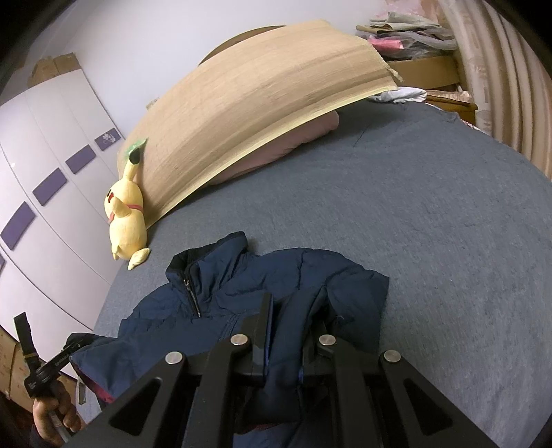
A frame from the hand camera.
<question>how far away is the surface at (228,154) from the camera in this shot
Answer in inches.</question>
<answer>23.1 in</answer>
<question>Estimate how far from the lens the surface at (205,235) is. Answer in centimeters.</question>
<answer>51.8 cm</answer>
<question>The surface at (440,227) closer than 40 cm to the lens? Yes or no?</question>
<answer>yes</answer>
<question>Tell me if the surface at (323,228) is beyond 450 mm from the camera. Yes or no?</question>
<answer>no</answer>
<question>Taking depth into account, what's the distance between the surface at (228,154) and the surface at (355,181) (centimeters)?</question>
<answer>38.0 cm</answer>
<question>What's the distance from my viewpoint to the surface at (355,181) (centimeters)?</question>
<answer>40.3 cm</answer>
